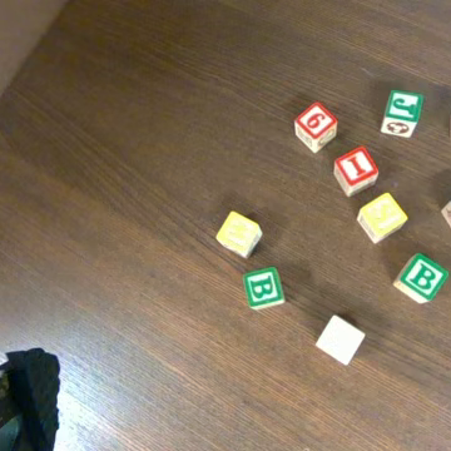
Hey, is the hand aimed at the red-edged block located at (353,167) to within about 5 cm?
No
Robot, how far are your fingertips from the green-lettered block located at (262,281)? Round it. Tell me briefly.
Around 26 cm, I'd say.
remaining end effector advance to the red-edged block located at (353,167)? Round it. Tell me briefly.
Approx. 29 cm.
What is the Euclidean distance from the gripper fingertips to the pale yellow cube located at (381,214)? Round it. Answer in a sentence.
The fingertips are 29 cm from the pale yellow cube located at (381,214).
